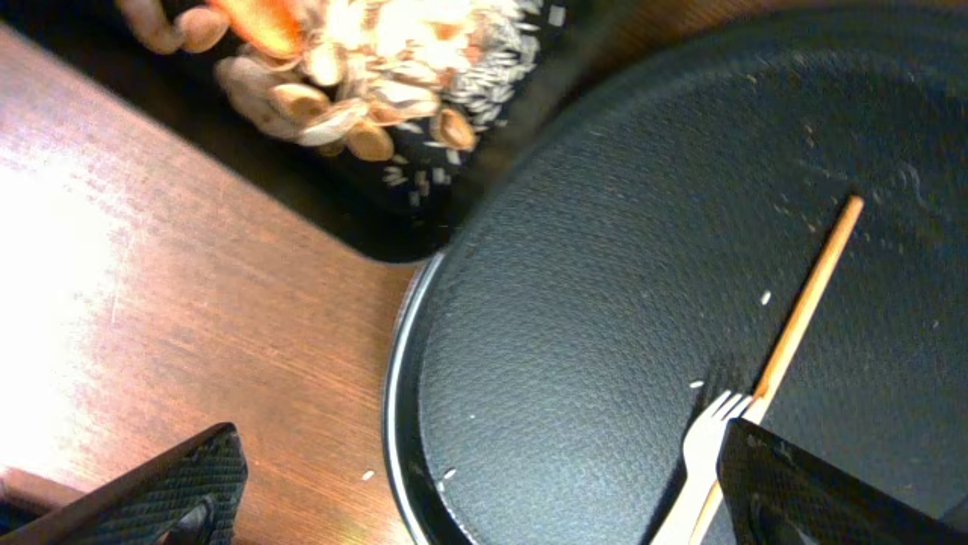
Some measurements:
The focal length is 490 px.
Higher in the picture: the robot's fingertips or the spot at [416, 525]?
the robot's fingertips
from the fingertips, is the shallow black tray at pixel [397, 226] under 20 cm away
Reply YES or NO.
YES
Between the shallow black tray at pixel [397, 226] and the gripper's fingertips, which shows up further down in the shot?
the gripper's fingertips
